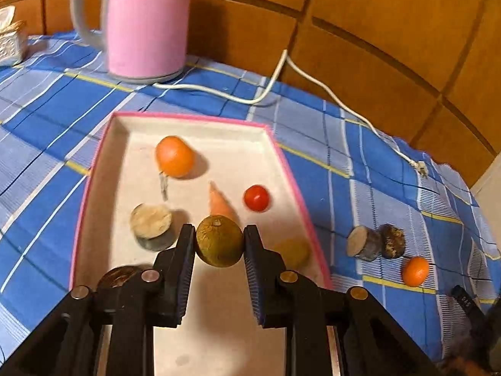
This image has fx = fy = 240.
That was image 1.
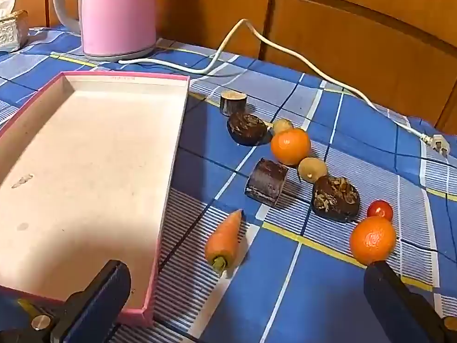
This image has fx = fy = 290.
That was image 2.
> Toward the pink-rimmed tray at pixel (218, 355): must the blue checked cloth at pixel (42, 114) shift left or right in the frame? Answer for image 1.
Right.
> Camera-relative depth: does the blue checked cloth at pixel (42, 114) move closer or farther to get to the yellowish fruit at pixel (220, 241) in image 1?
Closer.
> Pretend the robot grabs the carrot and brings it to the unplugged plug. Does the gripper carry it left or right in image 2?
Right.
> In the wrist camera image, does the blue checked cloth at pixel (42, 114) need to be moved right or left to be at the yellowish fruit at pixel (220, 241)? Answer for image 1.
Right.
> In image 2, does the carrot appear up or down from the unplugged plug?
Down.
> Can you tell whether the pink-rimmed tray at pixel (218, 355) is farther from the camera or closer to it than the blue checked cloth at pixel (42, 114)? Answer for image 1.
Closer.
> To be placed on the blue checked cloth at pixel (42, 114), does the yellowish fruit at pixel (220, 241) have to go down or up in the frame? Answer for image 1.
Up.
